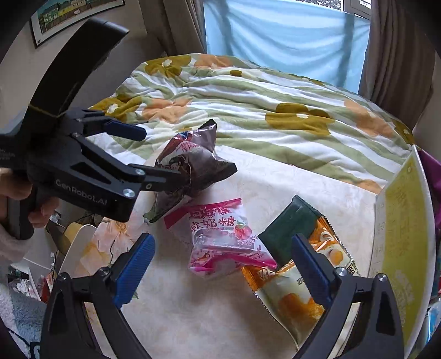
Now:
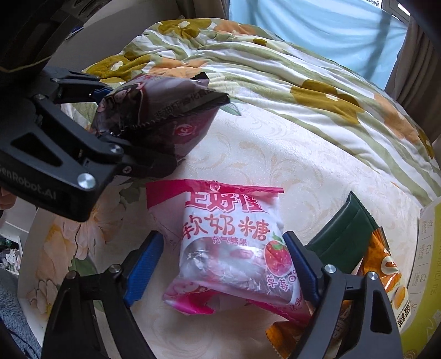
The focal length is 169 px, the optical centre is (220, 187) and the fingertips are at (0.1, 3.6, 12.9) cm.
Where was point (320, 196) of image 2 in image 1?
[271, 201]
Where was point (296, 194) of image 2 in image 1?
[254, 202]
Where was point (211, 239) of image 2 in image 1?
[205, 229]
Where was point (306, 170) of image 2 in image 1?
[260, 187]
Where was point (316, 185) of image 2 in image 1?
[268, 195]
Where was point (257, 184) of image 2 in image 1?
[227, 200]
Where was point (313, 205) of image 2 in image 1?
[266, 207]
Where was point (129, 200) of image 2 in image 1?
[150, 220]
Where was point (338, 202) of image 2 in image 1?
[285, 203]
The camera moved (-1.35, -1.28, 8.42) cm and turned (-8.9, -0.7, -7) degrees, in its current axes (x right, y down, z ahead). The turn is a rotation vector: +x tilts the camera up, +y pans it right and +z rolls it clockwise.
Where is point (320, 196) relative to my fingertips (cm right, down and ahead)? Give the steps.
Match in image 1: (271, 201)
Lens distortion: too large to triangulate
Depth by eye: about 11.4 cm
Right of the camera: about 7.7 cm
Down from the camera: about 0.7 cm
Offset = (right, down, depth) - fingertips = (7.7, 0.7, 11.4) - (0.1, 3.6, 12.9) = (7.6, -2.9, -1.5) cm
Between the fingers? no
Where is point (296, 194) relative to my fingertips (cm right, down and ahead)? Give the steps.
Match in image 1: (254, 202)
Lens distortion: too large to triangulate
Depth by eye: about 11.7 cm
Right of the camera: about 5.7 cm
Down from the camera: about 0.5 cm
Offset = (right, down, depth) - fingertips = (5.7, 0.5, 11.7) - (0.1, 3.6, 12.9) = (5.6, -3.1, -1.2) cm
Between the fingers? no
